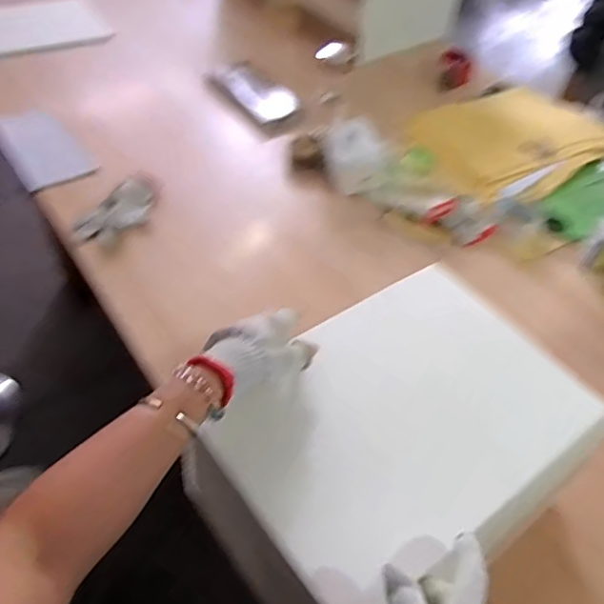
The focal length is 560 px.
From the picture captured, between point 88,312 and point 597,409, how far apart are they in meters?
1.496

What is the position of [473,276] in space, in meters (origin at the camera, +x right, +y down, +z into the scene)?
(0.296, -0.044, 0.965)

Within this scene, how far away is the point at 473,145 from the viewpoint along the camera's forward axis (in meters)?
1.180

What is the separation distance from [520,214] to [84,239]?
0.796m

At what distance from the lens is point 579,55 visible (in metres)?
2.317

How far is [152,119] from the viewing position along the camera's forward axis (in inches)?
59.65

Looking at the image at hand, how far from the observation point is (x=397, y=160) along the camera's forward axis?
1.104 metres

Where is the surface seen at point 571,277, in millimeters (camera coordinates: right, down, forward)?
(468, -42, 971)

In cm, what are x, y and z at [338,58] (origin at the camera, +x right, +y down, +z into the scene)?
(7.5, -50.0, 114.8)

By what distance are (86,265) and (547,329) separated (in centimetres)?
76.0

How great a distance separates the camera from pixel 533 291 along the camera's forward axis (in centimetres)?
95.3

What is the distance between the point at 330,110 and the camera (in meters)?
1.160

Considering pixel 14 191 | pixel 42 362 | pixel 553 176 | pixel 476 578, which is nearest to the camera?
pixel 476 578

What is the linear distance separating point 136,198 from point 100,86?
23.78 inches

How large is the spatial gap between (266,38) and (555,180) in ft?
3.080

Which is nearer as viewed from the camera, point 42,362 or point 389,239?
point 389,239

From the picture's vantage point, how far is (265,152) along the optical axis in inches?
45.28

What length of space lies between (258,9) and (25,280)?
4.095 ft

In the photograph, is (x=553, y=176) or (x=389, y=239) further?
(x=553, y=176)

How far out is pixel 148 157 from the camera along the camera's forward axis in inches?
60.31

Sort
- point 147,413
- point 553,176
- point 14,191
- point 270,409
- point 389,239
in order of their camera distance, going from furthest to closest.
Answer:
1. point 14,191
2. point 553,176
3. point 389,239
4. point 270,409
5. point 147,413

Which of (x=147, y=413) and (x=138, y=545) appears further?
(x=138, y=545)

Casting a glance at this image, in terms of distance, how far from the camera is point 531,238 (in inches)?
40.47
